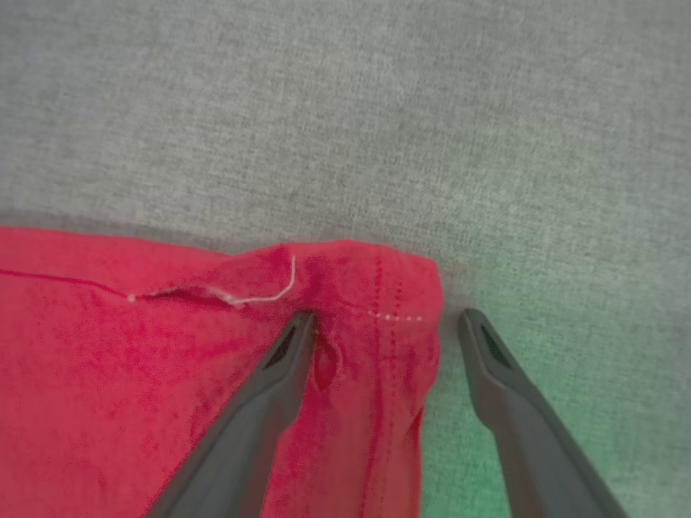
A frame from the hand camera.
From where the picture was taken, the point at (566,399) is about 0.107 meters away.
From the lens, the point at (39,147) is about 0.124 meters away.
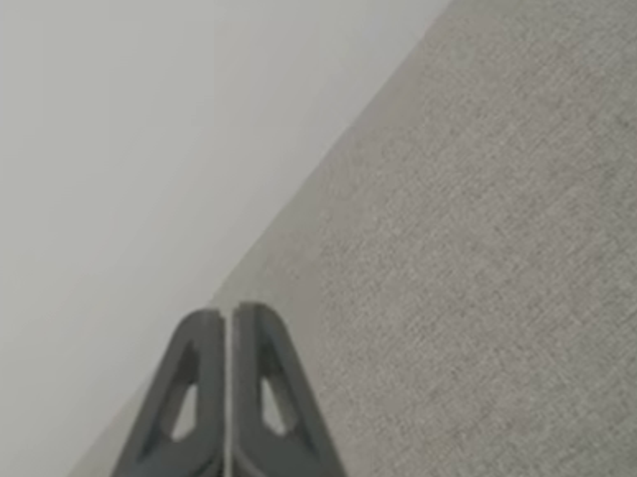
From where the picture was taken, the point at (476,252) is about 0.276 meters away.
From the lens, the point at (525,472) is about 0.223 meters away.
